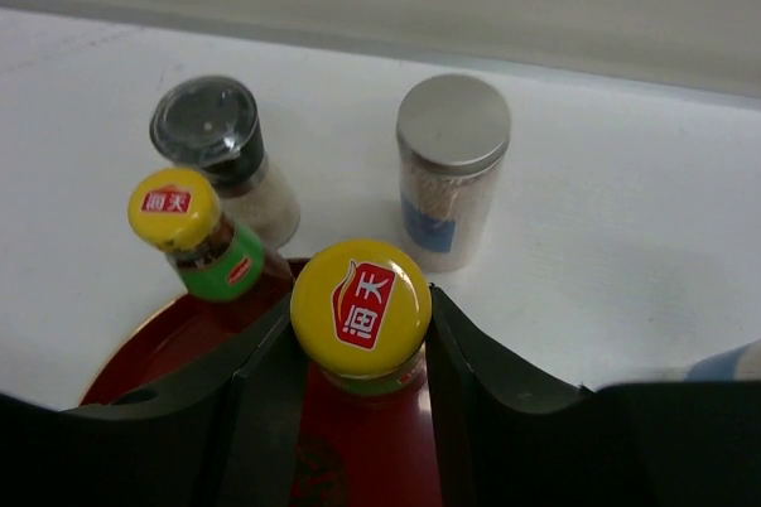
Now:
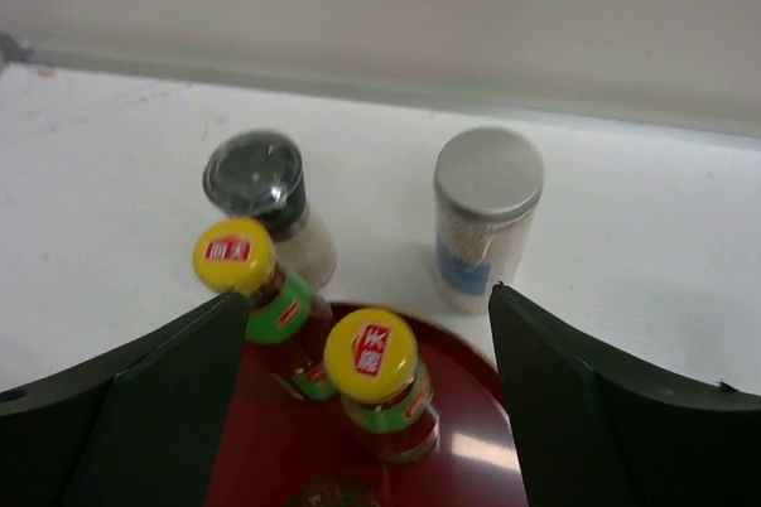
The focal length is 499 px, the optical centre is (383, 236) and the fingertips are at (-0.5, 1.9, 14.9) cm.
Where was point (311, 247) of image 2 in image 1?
[272, 202]
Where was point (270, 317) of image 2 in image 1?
[218, 273]
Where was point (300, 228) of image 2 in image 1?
[259, 182]
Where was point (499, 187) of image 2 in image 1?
[463, 138]
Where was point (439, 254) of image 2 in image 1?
[403, 208]
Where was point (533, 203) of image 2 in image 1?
[499, 156]
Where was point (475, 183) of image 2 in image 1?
[438, 134]
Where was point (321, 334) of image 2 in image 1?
[280, 293]
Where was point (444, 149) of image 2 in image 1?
[407, 97]
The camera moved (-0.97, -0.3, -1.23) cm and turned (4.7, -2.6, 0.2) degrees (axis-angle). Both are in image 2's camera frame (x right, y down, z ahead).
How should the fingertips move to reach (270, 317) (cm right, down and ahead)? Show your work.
Match in image 1: (218, 273)
Lens distortion: small
With the camera's turn undone = (218, 273) rotated by (-4.7, 2.6, -0.2) degrees = (242, 314)
Disparity in x = 242 - 270 = -28 px
Pixels from centre = 242 - 383 = -141 px
Depth = (focal length * move right - pixels from centre * move ahead) / disparity = (499 * (-0.97) - (-141) * (-1.23)) / (-28) = (-484.03 - 173.43) / (-28) = -657.46 / (-28) = 23.5 cm
Right of the camera = (x - centre x) * depth / focal length = (270 - 383) * 23.5 / 499 = -5.3 cm
Down from the camera = (y - centre y) * depth / focal length = (317 - 236) * 23.5 / 499 = 3.8 cm
From the fingertips = (right, down, depth) - fingertips = (-5.3, 3.8, 23.5) - (-0.5, 1.9, 14.9) = (-4.8, 1.9, 8.6) cm
If I closed now, would that point be between the fingertips? no
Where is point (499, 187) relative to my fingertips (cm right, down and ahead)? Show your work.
Match in image 1: (463, 138)
Lens distortion: small
With the camera's turn undone = (463, 138) rotated by (-4.7, 2.6, -0.2) degrees = (485, 179)
Disparity in x = 485 - 499 = -14 px
Pixels from centre = 485 - 383 = 102 px
Depth = (focal length * move right - pixels from centre * move ahead) / disparity = (499 * (-0.97) - 102 * (-1.23)) / (-14) = (-484.03 - (-125.46)) / (-14) = -358.57 / (-14) = 25.6 cm
Right of the camera = (x - centre x) * depth / focal length = (499 - 383) * 25.6 / 499 = 6.0 cm
Down from the camera = (y - centre y) * depth / focal length = (187 - 236) * 25.6 / 499 = -2.5 cm
From the fingertips = (right, down, depth) - fingertips = (6.0, -2.5, 25.6) - (-0.5, 1.9, 14.9) = (6.5, -4.4, 10.7) cm
If I closed now, would that point be between the fingertips? no
